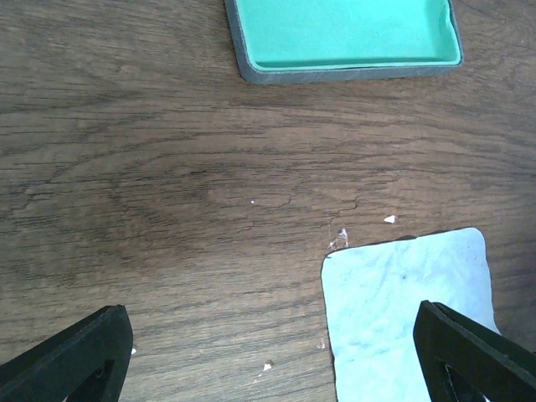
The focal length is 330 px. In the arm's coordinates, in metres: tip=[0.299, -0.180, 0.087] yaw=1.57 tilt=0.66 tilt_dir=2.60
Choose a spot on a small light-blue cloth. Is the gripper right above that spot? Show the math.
Small light-blue cloth: at (377, 285)
Where the gripper would land: (216, 289)
Offset right in the image ≈ 0.101 m
Offset up in the image ≈ -0.003 m
Image right, in the arm's axes = (cos(yaw), sin(yaw)) = (cos(1.57), sin(1.57)) = (0.001, 1.000)
Image up, in the arm's axes = (-sin(yaw), cos(yaw)) = (-1.000, 0.001)
Move = offset right × image right + offset up × image up = 0.101 × (0.001, 1.000) + (-0.003) × (-1.000, 0.001) = (0.003, 0.101) m
New position = tip + move = (0.299, -0.180) + (0.003, 0.101) = (0.302, -0.079) m
Distance to move = √(0.003² + 0.101²) = 0.101 m
Lined up (within 0.02 m)? 0.101 ≥ 0.02, so no
